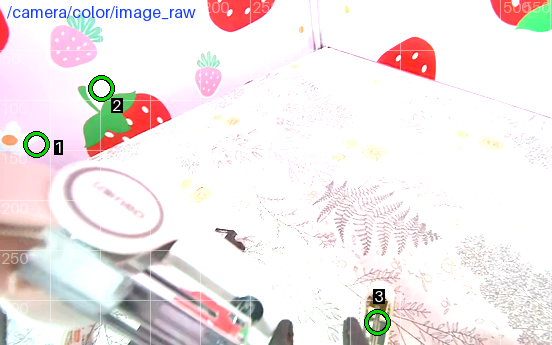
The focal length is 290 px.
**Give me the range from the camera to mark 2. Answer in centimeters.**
60.2 cm.

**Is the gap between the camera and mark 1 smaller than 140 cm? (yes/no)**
Yes.

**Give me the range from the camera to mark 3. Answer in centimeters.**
21.8 cm.

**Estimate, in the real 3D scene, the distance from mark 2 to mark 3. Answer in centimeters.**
61.3 cm.

